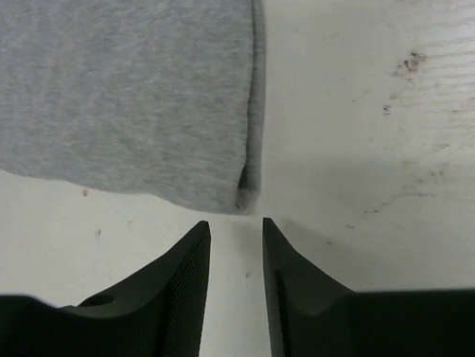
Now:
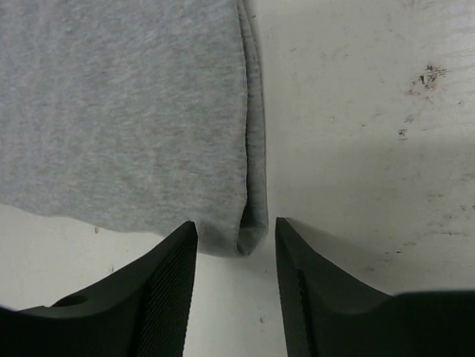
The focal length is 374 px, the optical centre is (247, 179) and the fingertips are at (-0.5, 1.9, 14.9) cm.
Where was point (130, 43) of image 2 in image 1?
[138, 12]
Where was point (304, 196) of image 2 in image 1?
[295, 162]
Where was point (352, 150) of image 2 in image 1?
[342, 121]
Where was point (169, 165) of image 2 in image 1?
[171, 129]
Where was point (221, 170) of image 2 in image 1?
[223, 135]
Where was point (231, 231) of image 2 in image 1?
[230, 188]
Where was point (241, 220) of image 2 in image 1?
[239, 179]
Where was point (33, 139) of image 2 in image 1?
[23, 101]
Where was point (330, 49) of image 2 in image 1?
[329, 32]
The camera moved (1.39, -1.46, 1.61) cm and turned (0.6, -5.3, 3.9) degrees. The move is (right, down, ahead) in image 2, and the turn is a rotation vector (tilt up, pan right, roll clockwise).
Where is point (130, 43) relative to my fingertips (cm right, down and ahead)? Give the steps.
Same point in image 1: (138, 12)
Lens distortion: small
Corrected for the turn = (138, 12) rotated by (-0.6, 5.3, -3.9) degrees = (164, 27)
Shift in x = 164 - 130 = 34 px
Pixels from centre = 164 - 247 = -83 px
Depth = (focal length * move right - pixels from centre * move ahead) / shift = (374 * 1.39 - (-83) * 1.61) / 34 = (519.86 - (-133.63)) / 34 = 653.49 / 34 = 19.2 cm
Right of the camera: about -6.1 cm
Down from the camera: about -7.1 cm
Offset = (right, down, depth) - fingertips = (-6.1, -7.1, 19.2) - (-0.5, 1.9, 14.9) = (-5.6, -9.0, 4.3) cm
Would the fingertips close on that exact spot? no
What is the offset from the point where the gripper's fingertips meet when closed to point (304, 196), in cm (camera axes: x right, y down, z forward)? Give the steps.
Same point in image 1: (295, 162)
Lens distortion: small
Corrected for the turn = (295, 162) rotated by (-0.6, 5.3, -3.9) degrees = (329, 161)
Shift in y = 161 - 196 = -35 px
Pixels from centre = 161 - 179 = -18 px
Depth = (focal length * move down - pixels from centre * move ahead) / shift = (374 * (-1.46) - (-18) * 1.61) / (-35) = (-546.04 - (-28.98)) / (-35) = -517.06 / (-35) = 14.8 cm
Right of the camera = (x - centre x) * depth / focal length = (304 - 247) * 14.8 / 374 = 2.3 cm
Down from the camera = (y - centre y) * depth / focal length = (196 - 179) * 14.8 / 374 = 0.7 cm
Offset = (right, down, depth) - fingertips = (2.3, 0.7, 14.8) - (-0.5, 1.9, 14.9) = (2.8, -1.2, -0.1) cm
Would the fingertips close on that exact spot? maybe
